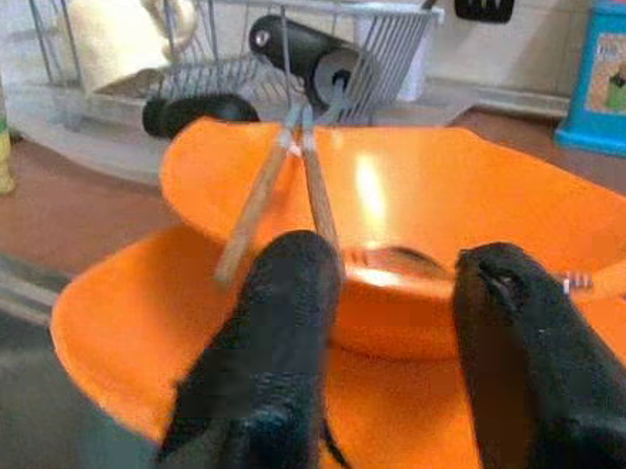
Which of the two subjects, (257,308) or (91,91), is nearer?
(257,308)

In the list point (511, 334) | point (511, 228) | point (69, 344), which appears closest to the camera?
point (511, 334)

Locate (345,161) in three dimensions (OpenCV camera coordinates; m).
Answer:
(0.018, -0.039, 0.304)

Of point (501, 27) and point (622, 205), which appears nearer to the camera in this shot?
point (622, 205)

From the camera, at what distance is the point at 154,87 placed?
480mm

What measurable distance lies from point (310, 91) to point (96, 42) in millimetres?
179

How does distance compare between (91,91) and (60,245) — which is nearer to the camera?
(60,245)

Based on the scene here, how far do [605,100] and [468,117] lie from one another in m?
0.16

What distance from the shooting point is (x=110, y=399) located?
0.16 metres

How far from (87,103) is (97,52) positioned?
1.91 inches

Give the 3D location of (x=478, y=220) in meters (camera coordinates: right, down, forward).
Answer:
(0.083, -0.007, 0.284)

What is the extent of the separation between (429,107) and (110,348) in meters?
0.51

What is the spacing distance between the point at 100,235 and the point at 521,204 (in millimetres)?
224

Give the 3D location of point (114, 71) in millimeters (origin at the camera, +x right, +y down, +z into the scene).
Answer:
(-158, -130, 463)

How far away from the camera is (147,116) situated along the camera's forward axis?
39.3 centimetres

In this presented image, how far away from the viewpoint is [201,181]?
22.1 cm

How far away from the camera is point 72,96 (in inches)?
17.90

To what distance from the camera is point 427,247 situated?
0.29 metres

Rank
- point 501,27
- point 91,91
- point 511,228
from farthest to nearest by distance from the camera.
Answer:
point 501,27 → point 91,91 → point 511,228

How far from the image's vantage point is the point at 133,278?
23.2cm

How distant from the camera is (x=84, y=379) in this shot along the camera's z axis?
165 mm

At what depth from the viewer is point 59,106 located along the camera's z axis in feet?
1.51
